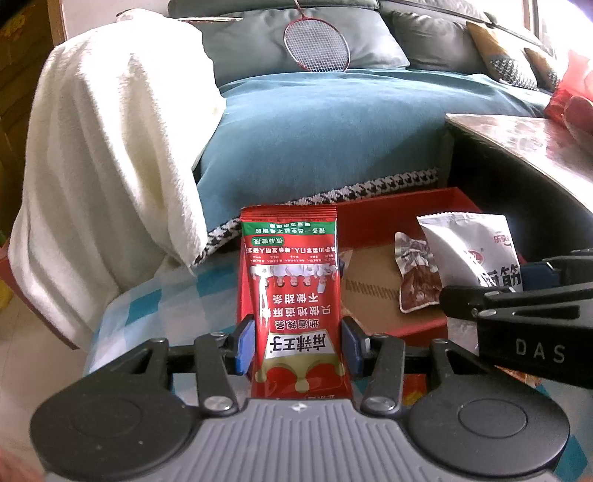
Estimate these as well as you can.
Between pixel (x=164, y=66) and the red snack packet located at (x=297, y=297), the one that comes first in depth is the red snack packet located at (x=297, y=297).
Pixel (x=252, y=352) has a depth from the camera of 0.128 m.
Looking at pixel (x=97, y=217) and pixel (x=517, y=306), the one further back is pixel (x=97, y=217).
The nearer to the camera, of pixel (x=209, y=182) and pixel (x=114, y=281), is pixel (x=209, y=182).
